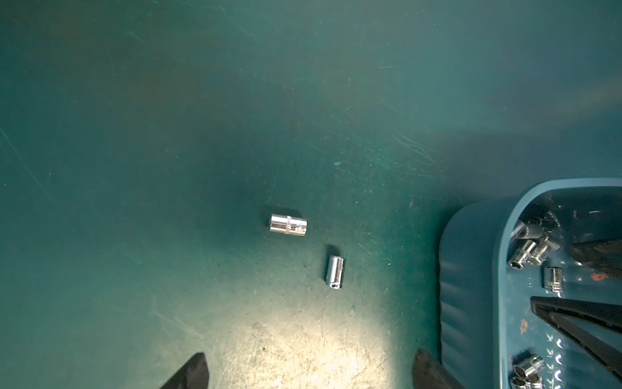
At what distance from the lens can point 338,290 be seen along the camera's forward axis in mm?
180

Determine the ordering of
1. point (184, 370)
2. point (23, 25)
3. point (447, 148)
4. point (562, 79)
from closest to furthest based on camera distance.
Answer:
point (184, 370) < point (23, 25) < point (447, 148) < point (562, 79)

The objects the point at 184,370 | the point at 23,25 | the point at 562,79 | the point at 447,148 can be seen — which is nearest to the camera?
the point at 184,370

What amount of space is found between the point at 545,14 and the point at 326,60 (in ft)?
0.75

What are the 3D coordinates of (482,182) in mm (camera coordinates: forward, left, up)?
(216, -151, 10)

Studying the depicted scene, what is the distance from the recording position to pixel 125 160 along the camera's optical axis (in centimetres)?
15.0

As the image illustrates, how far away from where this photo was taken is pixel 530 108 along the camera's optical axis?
0.23 metres

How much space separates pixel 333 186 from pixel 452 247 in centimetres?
9.9

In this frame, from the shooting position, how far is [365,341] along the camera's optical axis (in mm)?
184

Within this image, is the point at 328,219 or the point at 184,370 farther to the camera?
the point at 328,219

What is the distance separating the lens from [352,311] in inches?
7.16

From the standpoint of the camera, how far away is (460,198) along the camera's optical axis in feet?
0.69

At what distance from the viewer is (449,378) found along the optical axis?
0.236 ft

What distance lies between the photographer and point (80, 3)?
14.7 cm

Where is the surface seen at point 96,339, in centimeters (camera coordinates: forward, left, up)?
(14.2, 12.7, -8.1)

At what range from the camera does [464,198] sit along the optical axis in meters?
0.21

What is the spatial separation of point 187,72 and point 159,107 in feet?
0.09

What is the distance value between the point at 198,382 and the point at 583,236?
0.31 meters

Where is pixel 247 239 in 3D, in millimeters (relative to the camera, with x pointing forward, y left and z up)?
(165, 43, -29)

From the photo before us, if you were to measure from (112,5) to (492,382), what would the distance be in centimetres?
30.9

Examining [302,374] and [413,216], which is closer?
[302,374]

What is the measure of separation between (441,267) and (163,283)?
0.660ft

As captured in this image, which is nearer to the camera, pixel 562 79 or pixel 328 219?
pixel 328 219
